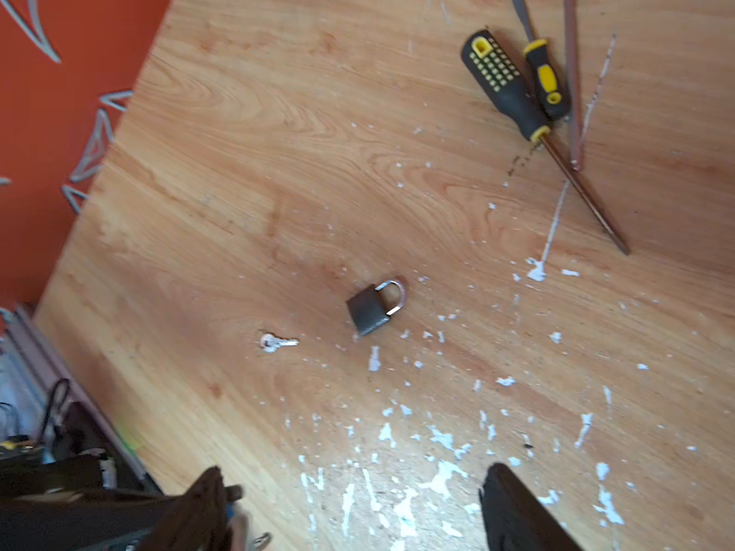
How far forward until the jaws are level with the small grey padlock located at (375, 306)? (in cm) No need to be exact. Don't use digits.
Twenty centimetres
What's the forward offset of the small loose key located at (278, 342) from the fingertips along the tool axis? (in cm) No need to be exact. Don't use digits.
Twenty-three centimetres
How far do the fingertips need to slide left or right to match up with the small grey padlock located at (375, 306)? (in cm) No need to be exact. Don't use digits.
Two centimetres to the right
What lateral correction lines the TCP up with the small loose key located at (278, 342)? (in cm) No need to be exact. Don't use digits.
Seven centimetres to the left
